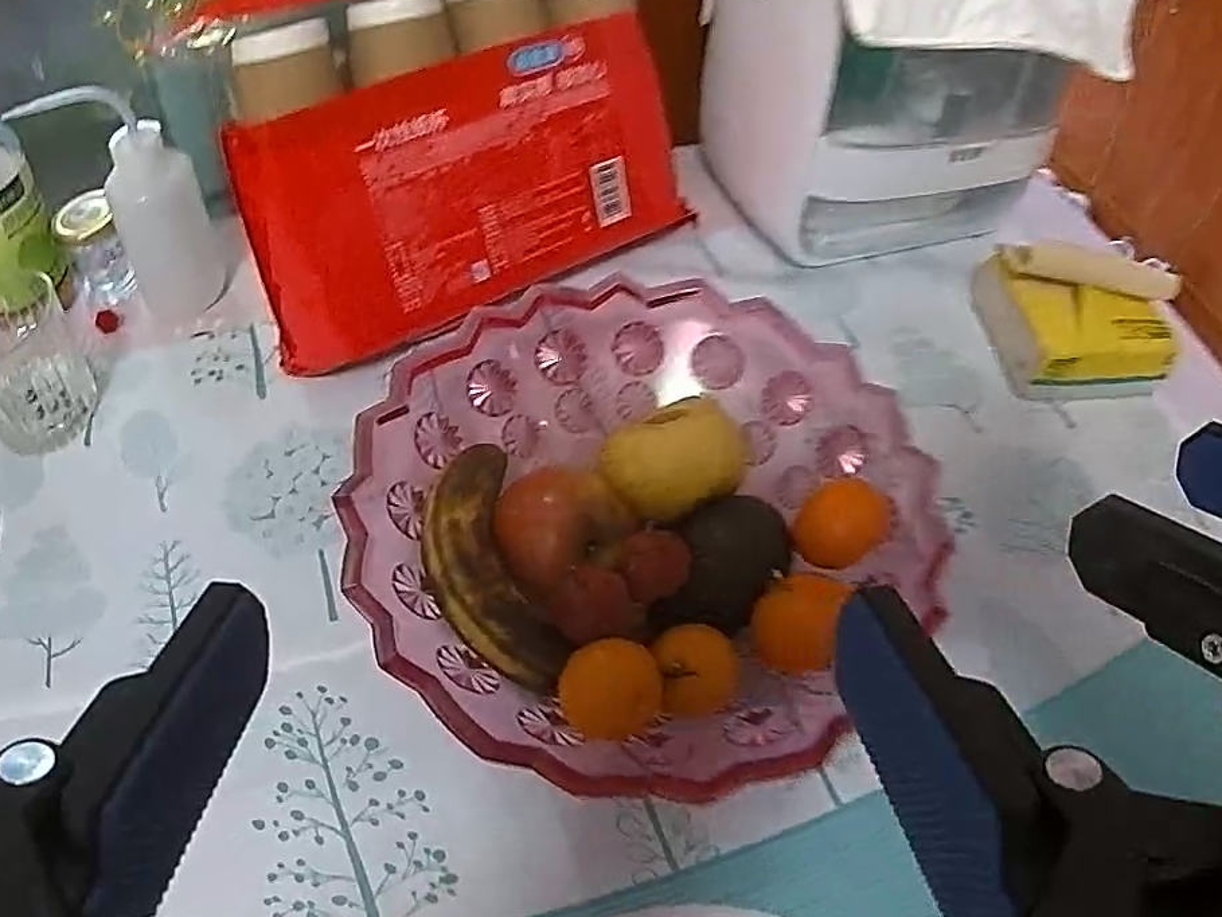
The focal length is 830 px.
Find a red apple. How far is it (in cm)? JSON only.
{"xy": [553, 522], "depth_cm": 35.3}
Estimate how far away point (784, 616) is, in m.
0.324
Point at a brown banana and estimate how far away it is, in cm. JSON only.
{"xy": [463, 570], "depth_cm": 33.6}
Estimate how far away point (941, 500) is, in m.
0.433
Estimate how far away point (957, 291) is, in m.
0.554
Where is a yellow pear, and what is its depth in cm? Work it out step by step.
Pixel: (670, 460)
Endpoints: (653, 413), (698, 505)
Apparent span = √((698 - 653)² + (505 - 413)²) = 102 px
Actual span ≈ 4.8 cm
Depth = focal length × actual span / apparent span = 830 × 4.8 / 102 = 39.1 cm
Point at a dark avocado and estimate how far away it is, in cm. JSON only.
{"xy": [731, 557], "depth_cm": 35.2}
